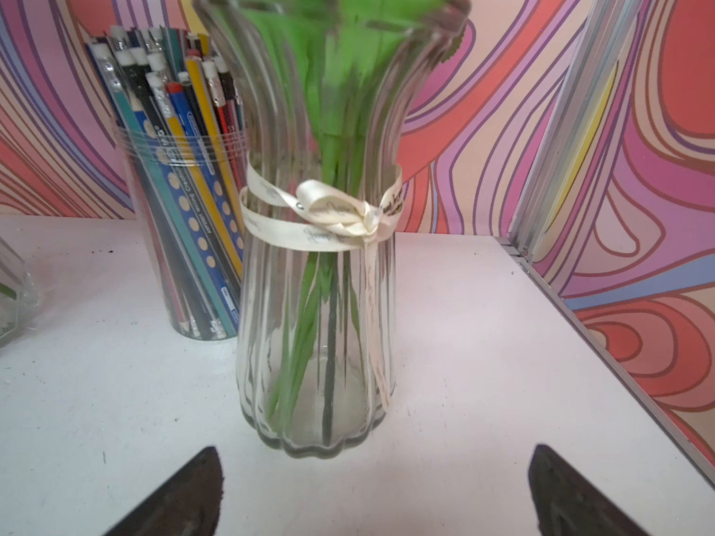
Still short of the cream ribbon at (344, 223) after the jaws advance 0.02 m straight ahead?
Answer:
Yep
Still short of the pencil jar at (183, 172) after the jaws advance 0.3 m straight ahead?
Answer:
Nope
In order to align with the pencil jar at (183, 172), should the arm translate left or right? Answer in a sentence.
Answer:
To line up with the pencil jar at (183, 172), the gripper must shift left.
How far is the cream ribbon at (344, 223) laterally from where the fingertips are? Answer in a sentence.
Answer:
In the left-right direction, the cream ribbon at (344, 223) is displaced from the claw by 14 mm left.
